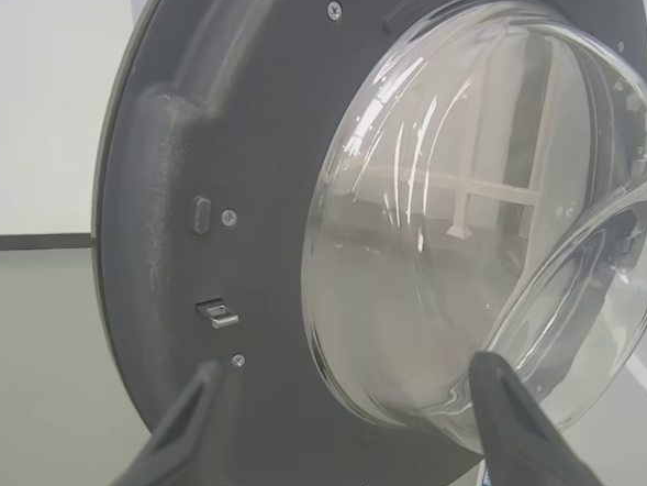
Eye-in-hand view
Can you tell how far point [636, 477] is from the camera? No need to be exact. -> It's about 23 in away.
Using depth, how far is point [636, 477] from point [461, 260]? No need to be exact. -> That's roughly 19 in.
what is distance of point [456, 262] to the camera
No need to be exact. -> The camera is 12 in from point [456, 262].
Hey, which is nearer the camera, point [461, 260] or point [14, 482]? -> Going with point [461, 260].
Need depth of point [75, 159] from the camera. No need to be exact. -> It's roughly 63 in from the lens.
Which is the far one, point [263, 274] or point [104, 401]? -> Point [104, 401] sits farther back.
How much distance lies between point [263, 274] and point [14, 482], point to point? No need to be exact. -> I'd say 28 in.
